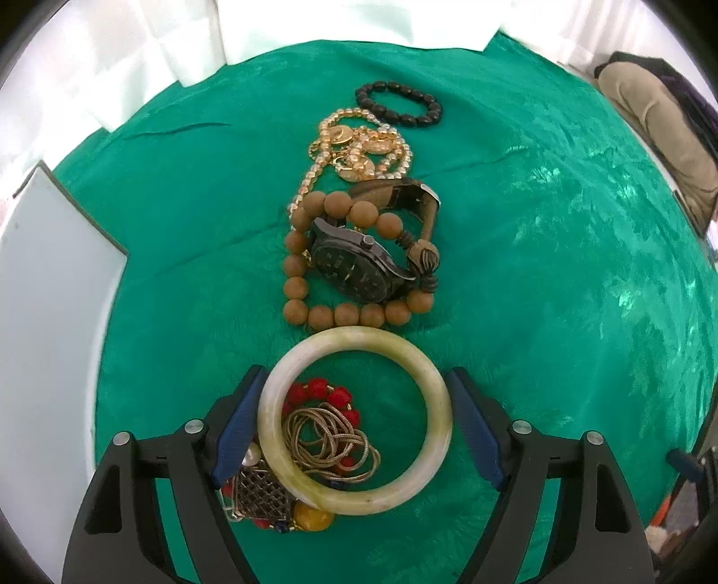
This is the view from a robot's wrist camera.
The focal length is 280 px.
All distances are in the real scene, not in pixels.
Prompt: Next, the distance between point (536,197) and point (189,318).
Response: About 247 millimetres.

Prompt: how far is it point (144,420) to point (192,205)
Response: About 143 millimetres.

Prompt: how much behind point (444,172) is point (290,86)
Response: About 43 millimetres.

Prompt: State how much farther from the camera point (536,197) is than point (144,420).
Response: About 58 millimetres.

Prompt: Compare the depth of point (192,205) and point (433,95); which is closer to the camera?
Response: Point (192,205).

Prompt: What's the depth of point (189,318) in this frame?
Response: About 132 millimetres.

Prompt: How far is point (290,86) from point (444,172)?
Response: About 187 millimetres.

